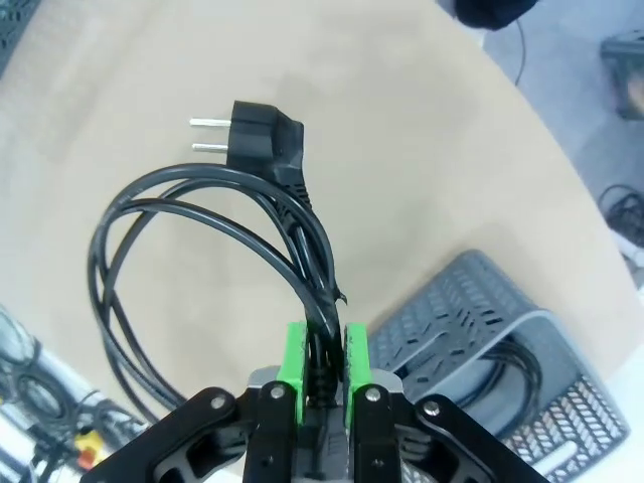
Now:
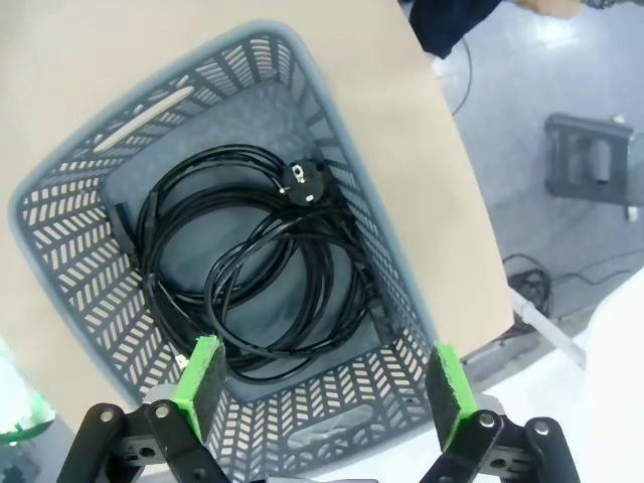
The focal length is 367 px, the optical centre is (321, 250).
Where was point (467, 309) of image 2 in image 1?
[621, 341]
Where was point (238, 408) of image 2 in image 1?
hidden
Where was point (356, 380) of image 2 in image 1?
[557, 422]
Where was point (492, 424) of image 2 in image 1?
on the gripper
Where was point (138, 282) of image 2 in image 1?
hidden
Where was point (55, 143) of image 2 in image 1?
[270, 353]
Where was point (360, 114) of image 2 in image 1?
[541, 251]
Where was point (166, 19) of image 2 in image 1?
[345, 225]
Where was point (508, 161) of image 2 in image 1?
[580, 103]
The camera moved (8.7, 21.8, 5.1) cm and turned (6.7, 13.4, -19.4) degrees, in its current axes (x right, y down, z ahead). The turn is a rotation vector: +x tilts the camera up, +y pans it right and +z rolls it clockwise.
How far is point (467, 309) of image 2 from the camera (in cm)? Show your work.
Match in image 1: (621, 341)
Lens distortion: too large to triangulate
Estimated depth ≈ 36.7 cm
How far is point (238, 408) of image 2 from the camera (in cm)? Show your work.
Match in image 1: hidden, so can't triangulate
Estimated depth ≈ 36.9 cm
